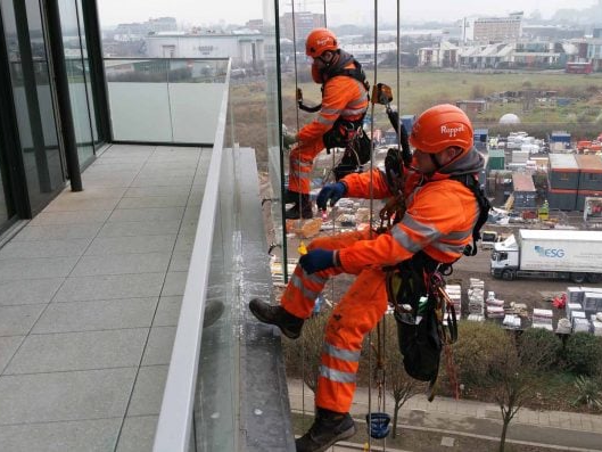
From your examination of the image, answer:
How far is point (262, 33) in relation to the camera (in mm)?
6989

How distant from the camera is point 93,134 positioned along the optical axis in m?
10.0

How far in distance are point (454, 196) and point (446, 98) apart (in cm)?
2222

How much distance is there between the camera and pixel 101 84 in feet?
32.7

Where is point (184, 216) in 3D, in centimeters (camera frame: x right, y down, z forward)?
(-118, -9, 688)

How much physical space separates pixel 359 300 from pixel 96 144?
760 cm

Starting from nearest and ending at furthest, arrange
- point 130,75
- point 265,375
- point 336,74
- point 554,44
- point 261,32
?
point 265,375 < point 336,74 < point 261,32 < point 130,75 < point 554,44

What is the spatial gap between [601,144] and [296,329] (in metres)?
52.1

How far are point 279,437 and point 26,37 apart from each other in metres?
5.37

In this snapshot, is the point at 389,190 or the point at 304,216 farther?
the point at 304,216

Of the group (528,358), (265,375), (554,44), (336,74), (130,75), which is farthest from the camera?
(554,44)

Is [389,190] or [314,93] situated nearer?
[389,190]

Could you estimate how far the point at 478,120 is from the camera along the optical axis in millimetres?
46935

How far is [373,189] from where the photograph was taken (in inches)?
159

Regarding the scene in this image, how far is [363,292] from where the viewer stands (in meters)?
3.59

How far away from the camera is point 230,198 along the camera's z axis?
462 centimetres

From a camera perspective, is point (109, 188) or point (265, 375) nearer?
point (265, 375)

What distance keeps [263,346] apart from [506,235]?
1848 inches

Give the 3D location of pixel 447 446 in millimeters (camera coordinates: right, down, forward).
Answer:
(5203, 7824, 23720)

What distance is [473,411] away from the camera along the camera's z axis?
27.3m

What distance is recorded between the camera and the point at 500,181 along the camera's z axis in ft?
154

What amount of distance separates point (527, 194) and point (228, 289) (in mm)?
46538

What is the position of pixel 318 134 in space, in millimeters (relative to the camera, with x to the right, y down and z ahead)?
(135, -718, 5311)
